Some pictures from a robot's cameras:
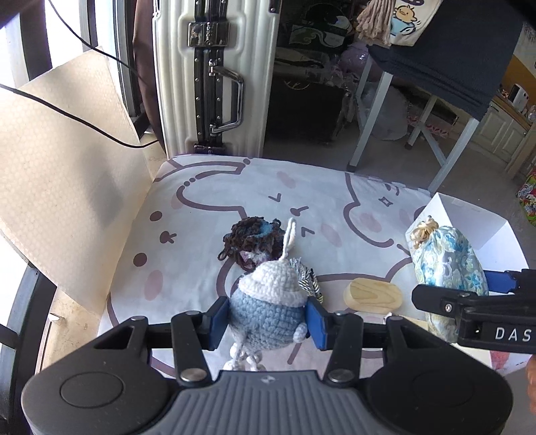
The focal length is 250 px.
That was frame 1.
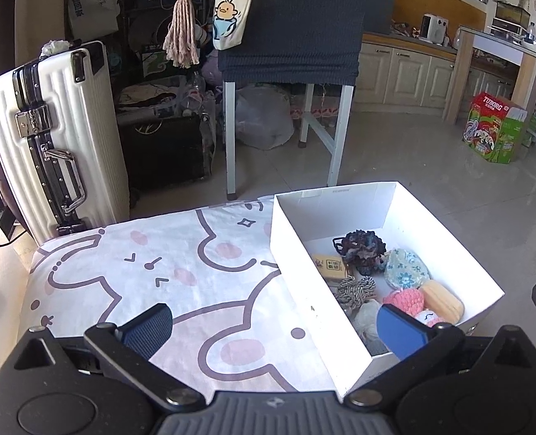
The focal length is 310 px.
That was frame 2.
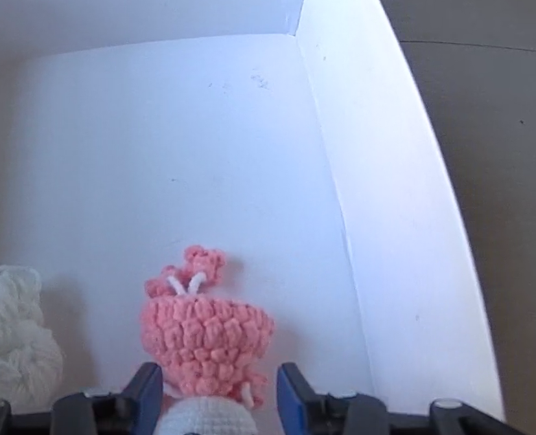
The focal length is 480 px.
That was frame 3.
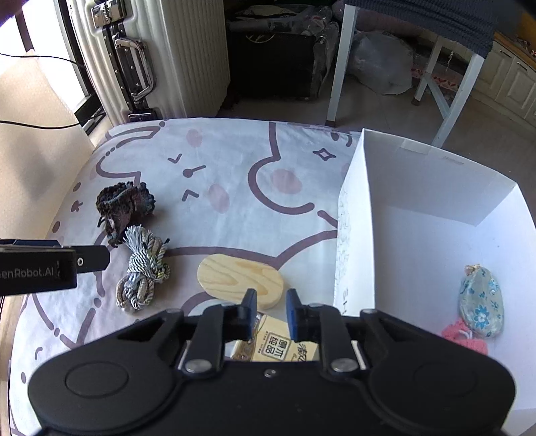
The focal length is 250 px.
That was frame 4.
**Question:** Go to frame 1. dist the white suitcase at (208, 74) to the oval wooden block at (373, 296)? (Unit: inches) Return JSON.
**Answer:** {"result_in": 18.3}

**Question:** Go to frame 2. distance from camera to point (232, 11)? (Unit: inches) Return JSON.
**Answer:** {"result_in": 23.6}

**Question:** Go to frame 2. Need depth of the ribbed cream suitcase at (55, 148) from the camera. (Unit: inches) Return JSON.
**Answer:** {"result_in": 18.9}

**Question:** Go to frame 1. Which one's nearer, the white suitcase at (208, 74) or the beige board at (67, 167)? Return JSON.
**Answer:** {"result": "beige board"}

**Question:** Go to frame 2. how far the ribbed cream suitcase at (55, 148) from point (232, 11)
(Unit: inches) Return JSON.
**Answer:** {"result_in": 19.1}

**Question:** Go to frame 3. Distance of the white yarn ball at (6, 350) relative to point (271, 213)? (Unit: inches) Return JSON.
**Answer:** {"result_in": 6.1}

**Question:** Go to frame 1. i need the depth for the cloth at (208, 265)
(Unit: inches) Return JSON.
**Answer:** {"result_in": 13.9}

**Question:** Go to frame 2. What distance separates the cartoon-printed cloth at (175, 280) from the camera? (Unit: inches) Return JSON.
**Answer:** {"result_in": 19.6}

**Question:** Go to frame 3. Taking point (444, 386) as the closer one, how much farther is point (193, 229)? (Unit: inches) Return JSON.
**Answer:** {"result_in": 3.9}

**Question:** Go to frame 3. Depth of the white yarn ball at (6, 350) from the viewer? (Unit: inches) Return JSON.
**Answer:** {"result_in": 7.4}

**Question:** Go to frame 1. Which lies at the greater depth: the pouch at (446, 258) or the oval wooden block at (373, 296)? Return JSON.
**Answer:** {"result": "oval wooden block"}

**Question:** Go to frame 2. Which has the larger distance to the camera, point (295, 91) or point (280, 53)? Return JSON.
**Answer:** {"result": "point (295, 91)"}

